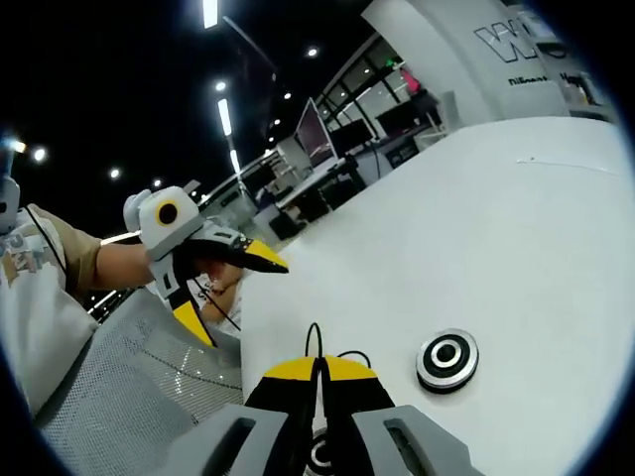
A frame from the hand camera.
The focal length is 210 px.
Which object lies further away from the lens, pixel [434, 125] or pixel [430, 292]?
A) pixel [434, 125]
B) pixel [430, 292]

A

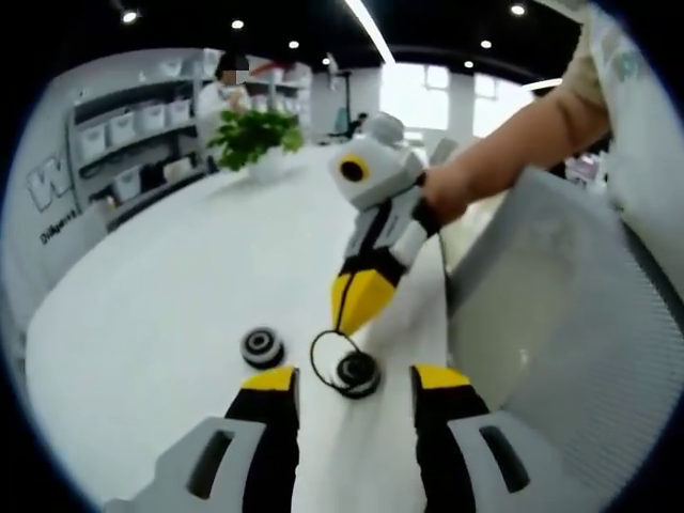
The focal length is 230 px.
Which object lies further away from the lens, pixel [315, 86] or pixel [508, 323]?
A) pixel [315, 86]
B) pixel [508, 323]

A

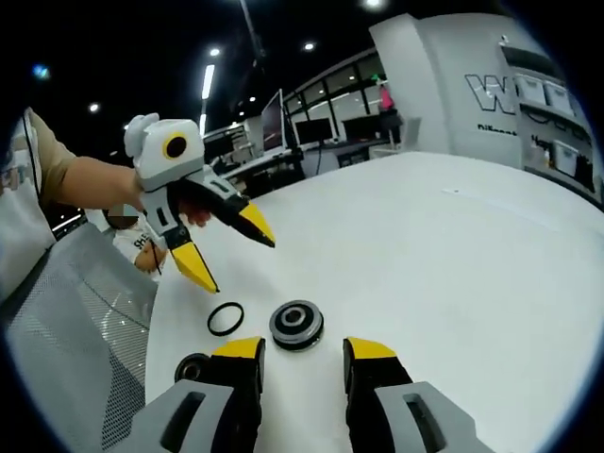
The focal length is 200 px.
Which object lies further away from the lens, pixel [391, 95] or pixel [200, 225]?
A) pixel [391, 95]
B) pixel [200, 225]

A

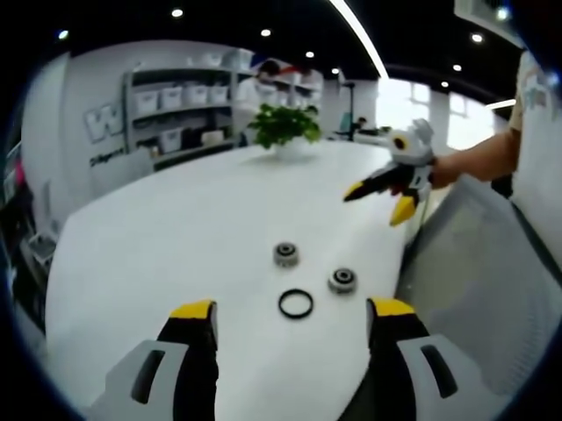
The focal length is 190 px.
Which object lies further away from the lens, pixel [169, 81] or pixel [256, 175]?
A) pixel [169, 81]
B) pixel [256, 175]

A

